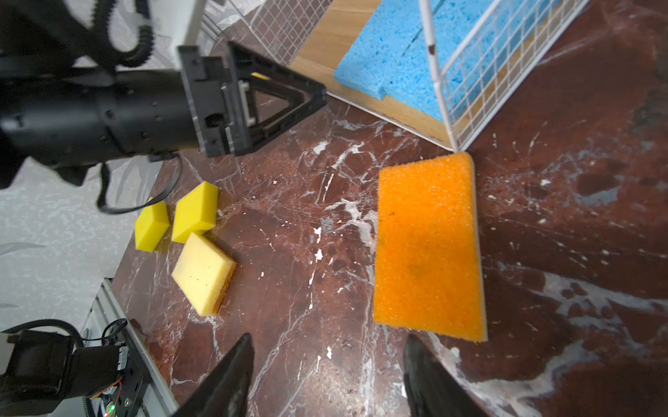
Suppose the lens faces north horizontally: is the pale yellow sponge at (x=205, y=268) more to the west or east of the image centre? west
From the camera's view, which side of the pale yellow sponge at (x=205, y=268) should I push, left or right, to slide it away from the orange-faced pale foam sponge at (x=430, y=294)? right
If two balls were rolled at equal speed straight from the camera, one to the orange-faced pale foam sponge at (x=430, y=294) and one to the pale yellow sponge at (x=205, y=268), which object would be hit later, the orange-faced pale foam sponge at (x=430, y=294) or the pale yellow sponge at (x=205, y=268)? the pale yellow sponge
